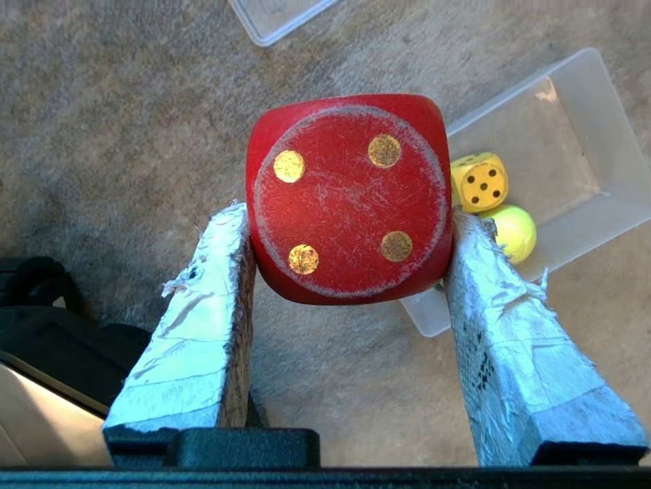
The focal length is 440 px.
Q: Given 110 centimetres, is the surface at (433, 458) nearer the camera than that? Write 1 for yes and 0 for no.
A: 1
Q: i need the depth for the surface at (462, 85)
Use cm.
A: about 46.5 centimetres
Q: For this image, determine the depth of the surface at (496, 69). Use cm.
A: about 46.1 centimetres
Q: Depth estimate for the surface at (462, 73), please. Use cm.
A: about 46.2 centimetres
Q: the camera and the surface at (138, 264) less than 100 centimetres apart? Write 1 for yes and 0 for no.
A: 1
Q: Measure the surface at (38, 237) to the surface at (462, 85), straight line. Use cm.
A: about 51.4 centimetres
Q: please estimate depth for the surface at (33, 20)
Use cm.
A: about 44.1 centimetres
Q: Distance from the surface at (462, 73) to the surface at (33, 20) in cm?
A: about 45.1 centimetres
